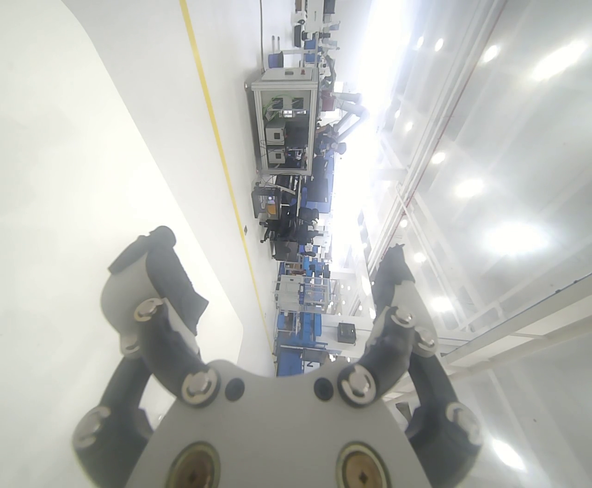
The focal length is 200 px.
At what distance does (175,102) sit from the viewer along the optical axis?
4.562 ft

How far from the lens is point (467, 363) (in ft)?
13.313

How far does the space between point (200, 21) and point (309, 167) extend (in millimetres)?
1767

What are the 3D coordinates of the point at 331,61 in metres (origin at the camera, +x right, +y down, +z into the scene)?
(0.828, -3.217, 3.664)

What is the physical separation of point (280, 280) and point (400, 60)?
5582 mm

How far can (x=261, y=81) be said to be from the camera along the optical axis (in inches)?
104.08

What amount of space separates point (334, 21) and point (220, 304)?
5135 millimetres

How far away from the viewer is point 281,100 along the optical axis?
2745 mm

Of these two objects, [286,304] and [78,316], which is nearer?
[78,316]

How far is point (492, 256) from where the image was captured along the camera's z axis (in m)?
3.479

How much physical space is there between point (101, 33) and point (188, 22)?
857mm

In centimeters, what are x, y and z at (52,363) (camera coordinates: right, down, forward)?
(-24.2, 12.6, 21.5)

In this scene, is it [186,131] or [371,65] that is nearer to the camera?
[186,131]

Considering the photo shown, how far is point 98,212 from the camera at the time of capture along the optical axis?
10.08 inches

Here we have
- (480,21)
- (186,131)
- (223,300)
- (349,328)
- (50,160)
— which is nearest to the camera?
(50,160)

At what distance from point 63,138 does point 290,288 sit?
18.521ft

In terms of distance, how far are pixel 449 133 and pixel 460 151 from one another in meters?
0.477

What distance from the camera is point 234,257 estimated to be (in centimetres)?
256.2

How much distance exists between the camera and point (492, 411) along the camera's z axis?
3.401 metres

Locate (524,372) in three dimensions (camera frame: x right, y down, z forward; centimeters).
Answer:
(376.5, 204.5, 323.4)

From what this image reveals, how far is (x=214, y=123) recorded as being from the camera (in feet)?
6.136

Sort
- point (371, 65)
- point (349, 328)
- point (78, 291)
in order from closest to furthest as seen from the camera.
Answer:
point (78, 291), point (371, 65), point (349, 328)

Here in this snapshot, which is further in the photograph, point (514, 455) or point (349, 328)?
point (349, 328)
